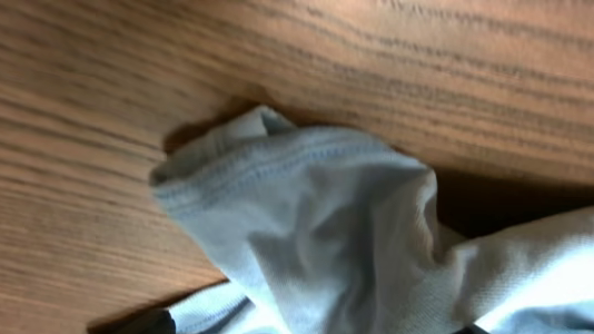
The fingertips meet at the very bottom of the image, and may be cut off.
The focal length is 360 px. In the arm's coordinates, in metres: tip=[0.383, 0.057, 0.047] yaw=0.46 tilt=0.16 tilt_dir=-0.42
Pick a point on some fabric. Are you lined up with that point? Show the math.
Fabric: pixel (300, 202)
Where the gripper would land: (297, 239)
Error right in the image: about 0.001 m
Error up in the image: about 0.013 m
Image right, in the arm's axes = (cos(yaw), sin(yaw)) = (cos(0.46), sin(0.46)) = (0.896, 0.444)
Image up, in the arm's axes = (-sin(yaw), cos(yaw)) = (-0.444, 0.896)
Move = error right * image right + error up * image up = 0.001 * (0.896, 0.444) + 0.013 * (-0.444, 0.896) = (-0.005, 0.012) m
Target = tip + move = (0.383, 0.057) + (-0.005, 0.012) = (0.378, 0.069) m
Distance to move = sqrt((-0.005)^2 + 0.012^2) = 0.013 m
Lined up (within 0.02 m)? 0.013 < 0.02, so yes
